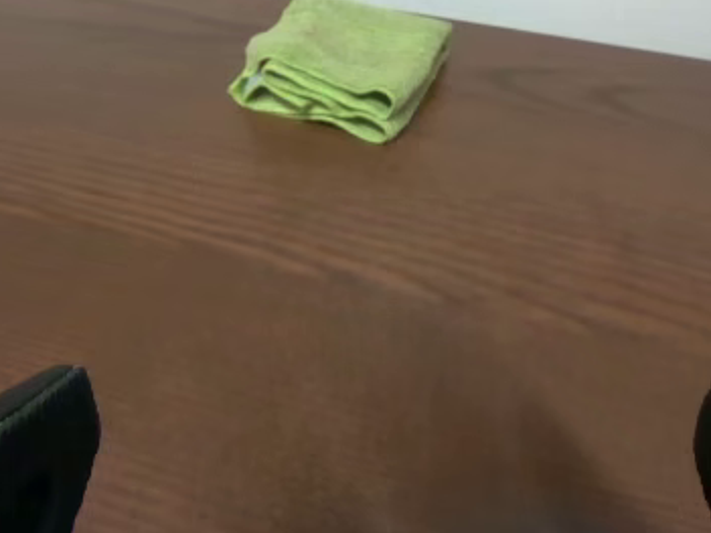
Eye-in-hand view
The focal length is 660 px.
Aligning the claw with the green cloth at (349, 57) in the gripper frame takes 1.2 inches left and 2.4 inches down.
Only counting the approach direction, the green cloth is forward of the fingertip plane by 15.2 inches.
